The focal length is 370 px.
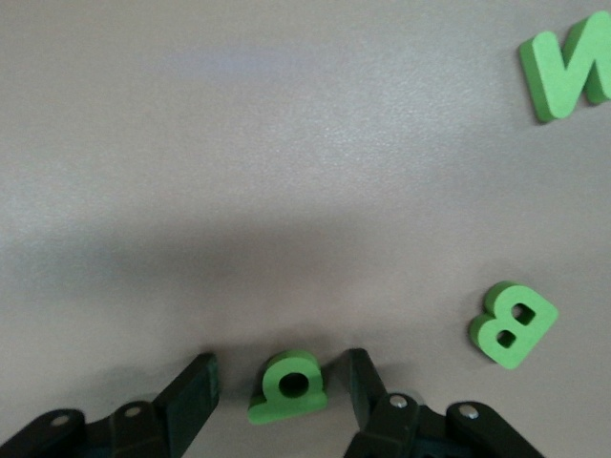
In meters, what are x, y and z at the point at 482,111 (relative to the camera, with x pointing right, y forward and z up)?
(0.067, 0.140, 0.046)

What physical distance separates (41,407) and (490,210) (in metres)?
0.196

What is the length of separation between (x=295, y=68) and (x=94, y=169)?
0.085 metres

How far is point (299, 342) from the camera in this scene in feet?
0.486

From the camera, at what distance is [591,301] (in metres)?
0.150

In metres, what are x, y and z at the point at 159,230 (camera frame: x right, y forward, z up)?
(-0.057, 0.141, 0.000)

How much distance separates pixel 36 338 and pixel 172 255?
0.210 ft

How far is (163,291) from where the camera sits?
144 millimetres

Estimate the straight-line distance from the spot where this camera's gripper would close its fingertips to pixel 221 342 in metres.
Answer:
0.033

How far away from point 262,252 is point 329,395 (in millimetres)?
66

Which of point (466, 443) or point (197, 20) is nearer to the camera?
point (466, 443)

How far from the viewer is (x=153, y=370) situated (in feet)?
0.485

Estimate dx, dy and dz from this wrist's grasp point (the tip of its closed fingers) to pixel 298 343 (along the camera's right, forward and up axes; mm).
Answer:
(7, -16, 15)

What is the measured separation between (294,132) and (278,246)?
0.044 m

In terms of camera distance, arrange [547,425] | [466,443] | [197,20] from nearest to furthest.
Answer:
[466,443]
[197,20]
[547,425]

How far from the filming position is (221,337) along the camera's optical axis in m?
0.147

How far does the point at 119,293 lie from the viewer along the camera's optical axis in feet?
0.472

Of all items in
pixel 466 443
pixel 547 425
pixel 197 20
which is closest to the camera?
pixel 466 443

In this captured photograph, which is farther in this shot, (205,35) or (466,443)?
(205,35)

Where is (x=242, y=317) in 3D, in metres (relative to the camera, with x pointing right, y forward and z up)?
(-0.026, 0.146, -0.034)

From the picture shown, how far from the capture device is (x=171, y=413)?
0.366ft

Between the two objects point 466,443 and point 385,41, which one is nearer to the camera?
point 466,443

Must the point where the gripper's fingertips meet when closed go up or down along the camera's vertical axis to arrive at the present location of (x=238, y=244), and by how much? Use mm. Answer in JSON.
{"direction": "up", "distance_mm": 54}

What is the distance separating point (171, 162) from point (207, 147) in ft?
0.049

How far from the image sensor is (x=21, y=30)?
0.433 ft

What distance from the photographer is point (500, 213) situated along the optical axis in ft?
0.475

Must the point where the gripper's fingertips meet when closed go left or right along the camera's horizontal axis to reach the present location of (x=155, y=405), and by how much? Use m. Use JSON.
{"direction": "left", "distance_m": 0.036}
